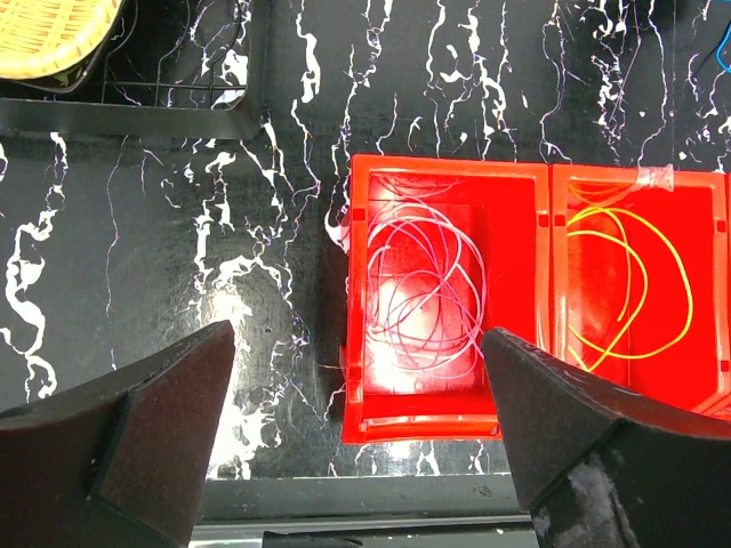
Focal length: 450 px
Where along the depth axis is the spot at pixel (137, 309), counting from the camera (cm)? ~30.9cm
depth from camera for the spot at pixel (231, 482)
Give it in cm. ~32.1cm
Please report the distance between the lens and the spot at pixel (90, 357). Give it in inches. ~12.0in
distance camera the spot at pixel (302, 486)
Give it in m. ~0.335m
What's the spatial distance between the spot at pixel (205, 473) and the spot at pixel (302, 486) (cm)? ~23.9cm
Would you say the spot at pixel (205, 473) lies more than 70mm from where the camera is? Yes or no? yes
